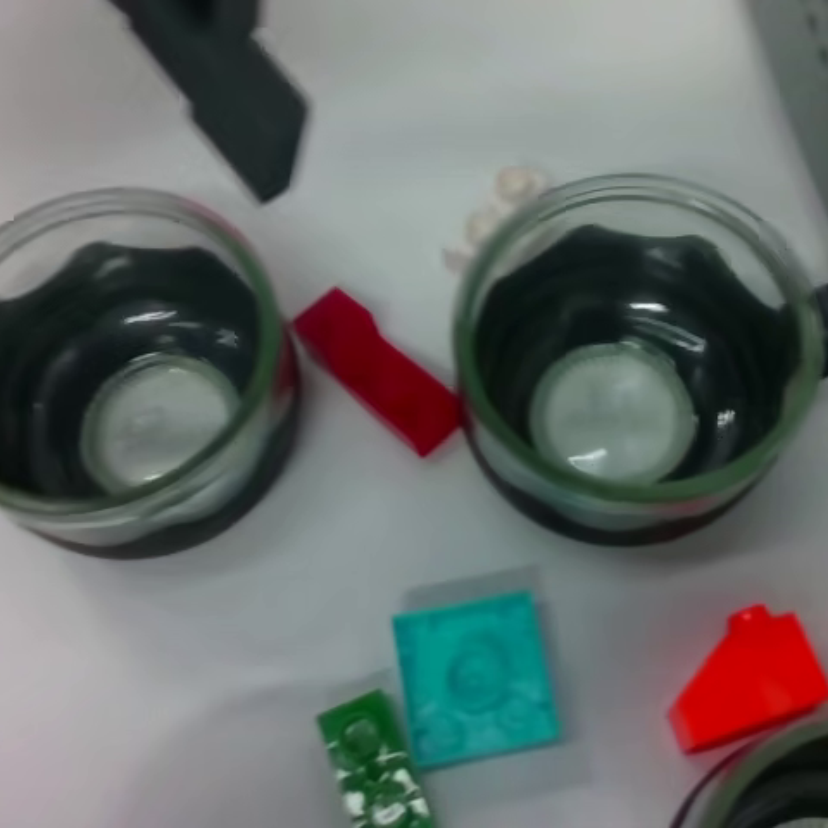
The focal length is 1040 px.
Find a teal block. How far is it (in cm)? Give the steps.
Location: (476, 680)
Endpoints: (460, 605), (488, 754)
Size in the image = √((488 - 460)² + (754 - 605)²) = 152 px
Actual size ≈ 3.3 cm
Depth = focal length × actual size / size in the image = 1040 × 3.3 / 152 = 22.6 cm
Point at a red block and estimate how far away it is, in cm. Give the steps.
Location: (763, 680)
Endpoints: (677, 702), (809, 647)
Size in the image = √((809 - 677)² + (702 - 647)²) = 143 px
Actual size ≈ 3.1 cm
Depth = focal length × actual size / size in the image = 1040 × 3.1 / 143 = 22.5 cm
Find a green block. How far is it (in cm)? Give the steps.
Location: (376, 777)
Endpoints: (338, 783), (408, 757)
Size in the image = √((408 - 338)² + (783 - 757)²) = 75 px
Actual size ≈ 1.6 cm
Depth = focal length × actual size / size in the image = 1040 × 1.6 / 75 = 22.2 cm
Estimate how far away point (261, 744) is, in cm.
23.8
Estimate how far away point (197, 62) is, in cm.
14.6
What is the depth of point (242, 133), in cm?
14.9
